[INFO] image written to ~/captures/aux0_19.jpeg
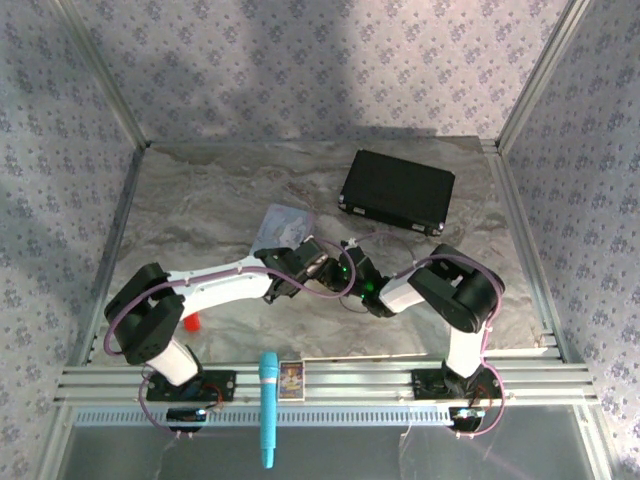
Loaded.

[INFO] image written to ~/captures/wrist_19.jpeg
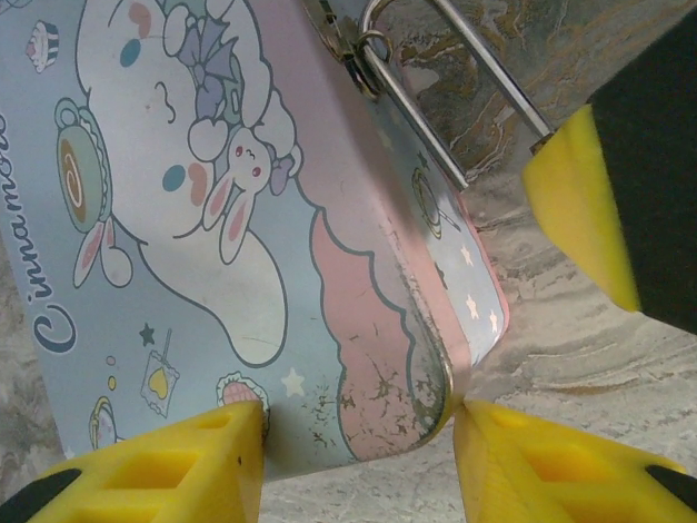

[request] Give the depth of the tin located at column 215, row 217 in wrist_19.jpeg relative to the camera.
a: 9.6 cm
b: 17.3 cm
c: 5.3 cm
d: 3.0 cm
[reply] a: 9.6 cm
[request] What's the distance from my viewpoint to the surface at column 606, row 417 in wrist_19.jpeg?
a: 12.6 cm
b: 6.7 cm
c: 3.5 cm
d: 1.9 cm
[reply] a: 12.6 cm
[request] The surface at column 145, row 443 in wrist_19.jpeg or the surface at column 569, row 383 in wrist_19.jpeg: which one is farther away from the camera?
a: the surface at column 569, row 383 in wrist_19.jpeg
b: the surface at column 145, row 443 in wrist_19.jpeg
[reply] a: the surface at column 569, row 383 in wrist_19.jpeg
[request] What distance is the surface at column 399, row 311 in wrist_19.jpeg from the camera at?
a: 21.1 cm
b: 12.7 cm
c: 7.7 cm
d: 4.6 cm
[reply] c: 7.7 cm
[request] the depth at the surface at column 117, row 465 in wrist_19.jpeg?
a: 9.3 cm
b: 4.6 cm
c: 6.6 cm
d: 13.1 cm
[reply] c: 6.6 cm
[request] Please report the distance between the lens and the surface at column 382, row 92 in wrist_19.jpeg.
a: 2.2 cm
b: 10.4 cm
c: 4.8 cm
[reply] b: 10.4 cm
